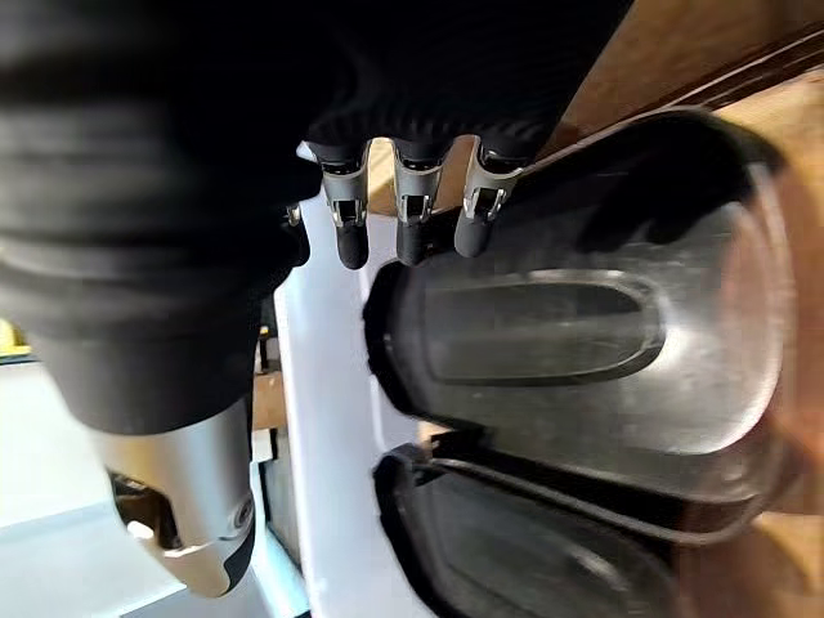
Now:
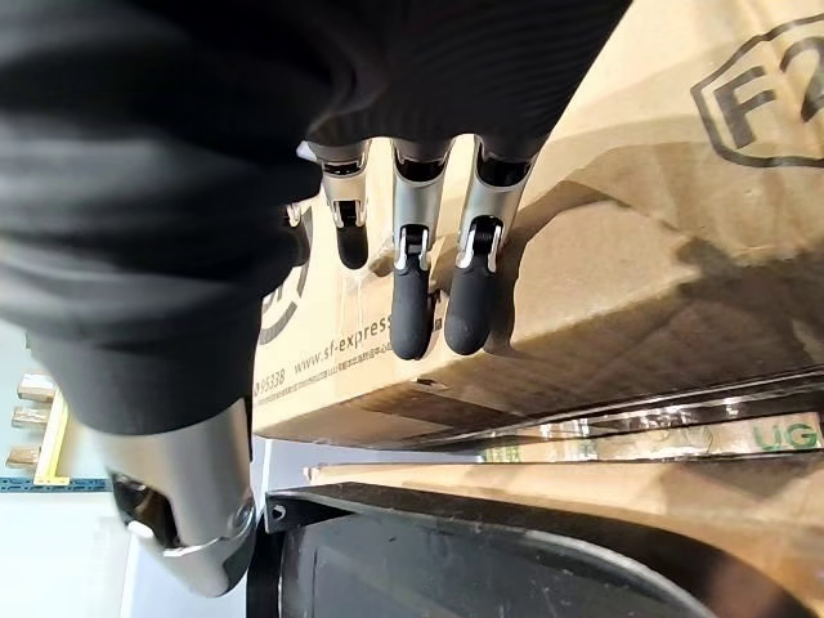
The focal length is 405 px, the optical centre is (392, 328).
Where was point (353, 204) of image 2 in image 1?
on the gripper
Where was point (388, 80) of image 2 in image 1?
on the gripper
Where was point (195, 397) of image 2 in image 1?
on the gripper
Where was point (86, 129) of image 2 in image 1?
on the gripper
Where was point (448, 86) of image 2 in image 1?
on the gripper
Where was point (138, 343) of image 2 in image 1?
on the gripper
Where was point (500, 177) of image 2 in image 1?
on the gripper
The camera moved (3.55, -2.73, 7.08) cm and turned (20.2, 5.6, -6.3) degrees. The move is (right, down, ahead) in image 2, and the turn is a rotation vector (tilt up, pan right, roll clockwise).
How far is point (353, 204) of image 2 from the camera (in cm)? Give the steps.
In image 1: it moves with the camera, so can't triangulate
Estimated depth: about 13.9 cm
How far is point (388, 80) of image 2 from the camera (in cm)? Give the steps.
In image 1: it moves with the camera, so can't triangulate
Estimated depth: about 6.0 cm
